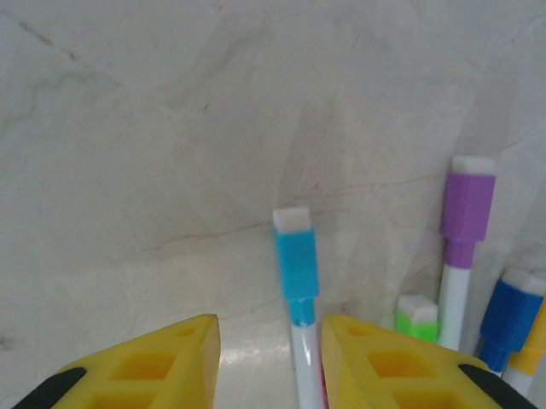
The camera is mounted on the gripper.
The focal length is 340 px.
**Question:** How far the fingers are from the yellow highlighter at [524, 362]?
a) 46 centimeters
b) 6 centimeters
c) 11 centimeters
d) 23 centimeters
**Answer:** c)

